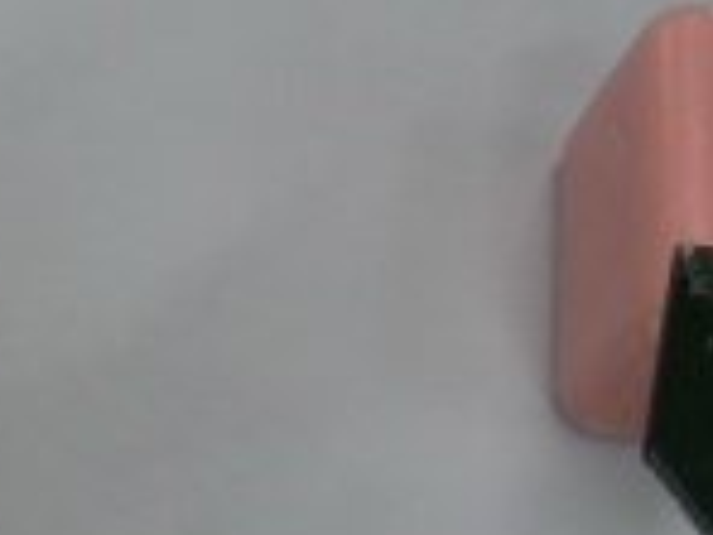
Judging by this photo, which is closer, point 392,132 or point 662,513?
point 662,513

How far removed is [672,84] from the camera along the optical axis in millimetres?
211

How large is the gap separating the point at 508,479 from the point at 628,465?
0.03 metres

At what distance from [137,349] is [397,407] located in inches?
2.19

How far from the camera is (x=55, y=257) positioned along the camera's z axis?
219 millimetres

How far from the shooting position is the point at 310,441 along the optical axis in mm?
212

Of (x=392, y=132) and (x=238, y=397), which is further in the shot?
(x=392, y=132)

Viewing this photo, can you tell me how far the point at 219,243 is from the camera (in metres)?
0.23

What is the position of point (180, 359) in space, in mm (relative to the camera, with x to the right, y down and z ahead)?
(-37, 19, 215)

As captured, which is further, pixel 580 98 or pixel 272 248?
pixel 580 98

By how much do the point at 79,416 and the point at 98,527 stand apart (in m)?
0.02

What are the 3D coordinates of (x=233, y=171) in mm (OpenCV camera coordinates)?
(-29, -22, 240)

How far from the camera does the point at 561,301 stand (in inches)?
9.24

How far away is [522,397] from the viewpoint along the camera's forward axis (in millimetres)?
228

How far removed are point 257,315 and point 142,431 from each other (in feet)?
0.12

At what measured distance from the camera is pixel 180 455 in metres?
0.20

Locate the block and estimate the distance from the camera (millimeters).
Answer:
[676, 195], 197 millimeters

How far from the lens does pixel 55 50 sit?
24.6cm
